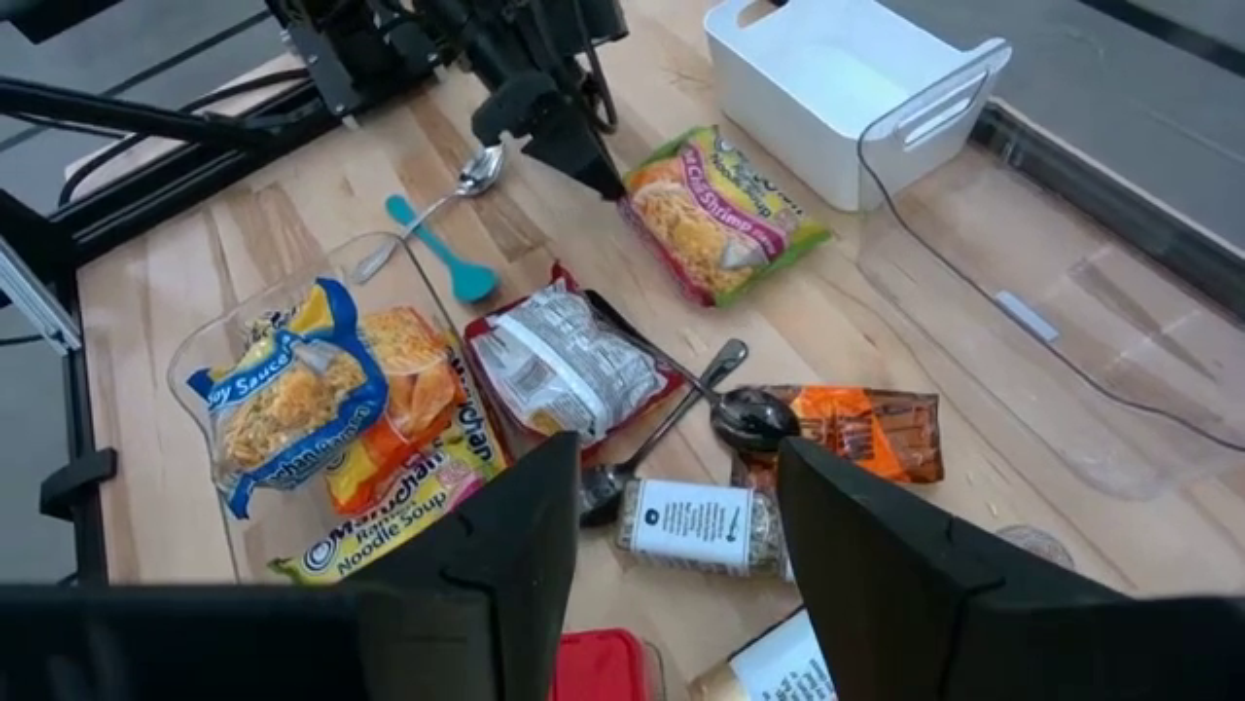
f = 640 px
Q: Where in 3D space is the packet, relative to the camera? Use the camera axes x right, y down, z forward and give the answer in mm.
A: (73, -103, 456)
